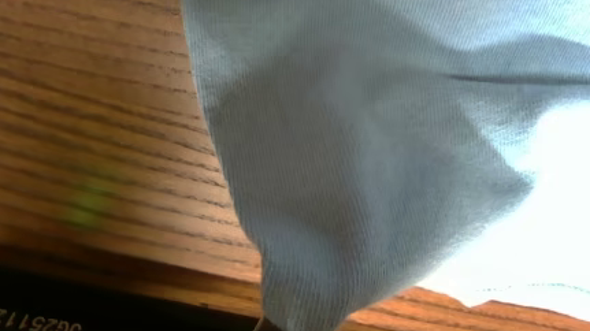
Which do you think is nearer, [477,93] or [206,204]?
[477,93]

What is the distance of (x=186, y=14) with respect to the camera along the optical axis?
0.112 metres

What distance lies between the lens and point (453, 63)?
0.398ft

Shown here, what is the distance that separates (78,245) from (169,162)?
0.054 meters

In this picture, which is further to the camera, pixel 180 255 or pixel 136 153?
pixel 180 255

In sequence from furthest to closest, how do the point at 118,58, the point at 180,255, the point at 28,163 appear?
the point at 180,255, the point at 28,163, the point at 118,58

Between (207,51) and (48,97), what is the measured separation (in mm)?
49

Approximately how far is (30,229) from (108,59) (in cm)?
7.6

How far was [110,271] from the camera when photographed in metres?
0.168

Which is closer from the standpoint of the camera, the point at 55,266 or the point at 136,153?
the point at 136,153

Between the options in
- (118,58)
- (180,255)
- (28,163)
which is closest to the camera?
(118,58)

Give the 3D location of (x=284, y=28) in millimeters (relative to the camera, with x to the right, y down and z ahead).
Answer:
(-3, -36, 115)

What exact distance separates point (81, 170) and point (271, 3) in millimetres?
80

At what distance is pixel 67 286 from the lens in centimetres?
17.3

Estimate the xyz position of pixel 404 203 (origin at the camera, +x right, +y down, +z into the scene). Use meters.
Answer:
(0.034, 0.012, 0.137)

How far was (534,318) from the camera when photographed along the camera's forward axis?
17.9 centimetres

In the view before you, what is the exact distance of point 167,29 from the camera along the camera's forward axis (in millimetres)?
114

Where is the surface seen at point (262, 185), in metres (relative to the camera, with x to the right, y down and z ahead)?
(-0.010, 0.006, 0.134)

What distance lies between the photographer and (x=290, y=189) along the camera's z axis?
5.20 inches

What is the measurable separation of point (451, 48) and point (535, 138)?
0.129ft

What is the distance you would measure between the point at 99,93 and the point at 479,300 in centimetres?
15.2

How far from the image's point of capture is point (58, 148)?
0.136 m

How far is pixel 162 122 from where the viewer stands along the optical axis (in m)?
0.130
